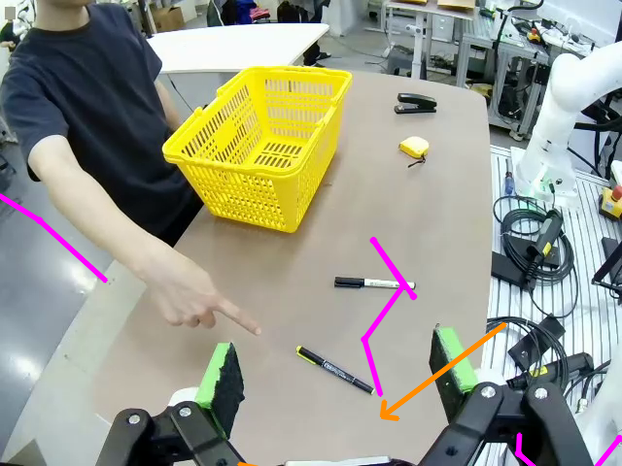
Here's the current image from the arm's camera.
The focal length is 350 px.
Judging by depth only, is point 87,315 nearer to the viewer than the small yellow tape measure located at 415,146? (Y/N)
N
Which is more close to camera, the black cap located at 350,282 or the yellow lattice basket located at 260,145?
the black cap
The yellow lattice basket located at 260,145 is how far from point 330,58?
294.7 cm
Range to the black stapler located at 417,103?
88.9 cm
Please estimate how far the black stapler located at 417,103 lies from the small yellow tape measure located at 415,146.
19.2 cm
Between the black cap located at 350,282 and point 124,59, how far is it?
62.5 cm
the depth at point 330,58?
329.5 cm
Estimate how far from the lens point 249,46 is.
140.2 cm
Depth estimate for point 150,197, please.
76.5 cm
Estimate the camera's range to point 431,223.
66.1 cm
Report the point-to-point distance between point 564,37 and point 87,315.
339.2 cm
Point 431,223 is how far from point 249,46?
121.9 cm
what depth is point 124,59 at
58.6 cm
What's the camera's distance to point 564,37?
164.8 cm
